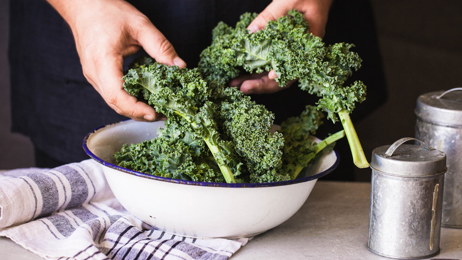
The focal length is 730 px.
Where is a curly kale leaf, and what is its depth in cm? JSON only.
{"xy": [290, 65], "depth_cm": 92.9}
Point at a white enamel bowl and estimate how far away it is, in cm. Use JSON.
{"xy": [198, 196], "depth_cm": 87.9}
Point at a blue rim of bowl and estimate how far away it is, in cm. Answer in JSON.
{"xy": [206, 183], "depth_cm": 85.9}
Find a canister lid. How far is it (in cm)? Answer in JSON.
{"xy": [408, 159], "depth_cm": 88.7}
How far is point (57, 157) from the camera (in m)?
1.34
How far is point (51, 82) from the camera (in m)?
1.30
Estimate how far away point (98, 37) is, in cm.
100.9
